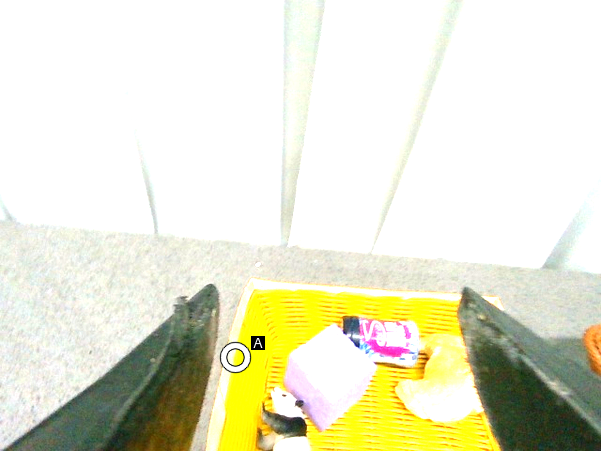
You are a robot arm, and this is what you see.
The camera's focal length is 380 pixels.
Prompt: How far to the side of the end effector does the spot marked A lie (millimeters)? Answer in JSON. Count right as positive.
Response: {"right_mm": -68}

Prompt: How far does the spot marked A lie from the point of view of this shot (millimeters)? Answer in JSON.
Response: {"answer_mm": 334}

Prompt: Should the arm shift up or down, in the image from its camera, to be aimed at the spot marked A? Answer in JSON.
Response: {"answer": "down"}

